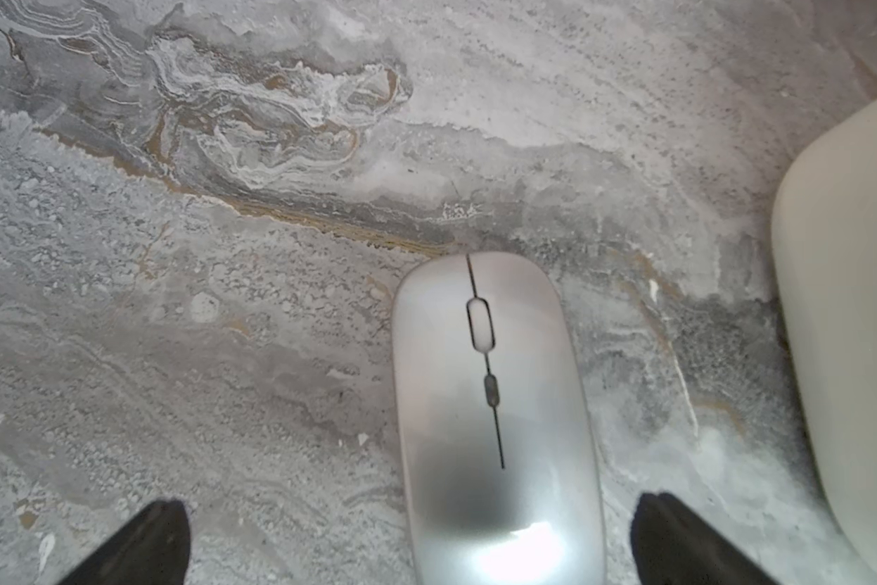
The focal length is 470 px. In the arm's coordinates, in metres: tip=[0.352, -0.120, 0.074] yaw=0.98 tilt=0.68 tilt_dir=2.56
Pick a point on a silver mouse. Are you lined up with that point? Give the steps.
Silver mouse: pixel (496, 441)
Where the gripper would land if lowered vertically: (413, 467)
Offset right in the image ~ 0.024 m
Offset up in the image ~ 0.007 m
Image right, in the arm's axes = (cos(yaw), sin(yaw)) = (cos(0.98), sin(0.98)) = (0.557, 0.830)
Image up, in the arm's axes = (-sin(yaw), cos(yaw)) = (-0.830, 0.557)
Move = offset right * image right + offset up * image up = 0.024 * (0.557, 0.830) + 0.007 * (-0.830, 0.557) = (0.008, 0.024) m
New position = tip + move = (0.352, -0.120) + (0.008, 0.024) = (0.360, -0.096) m
Distance to move = sqrt(0.008**2 + 0.024**2) = 0.025 m
Lined up (within 0.02 m)? 0.025 >= 0.02, so no
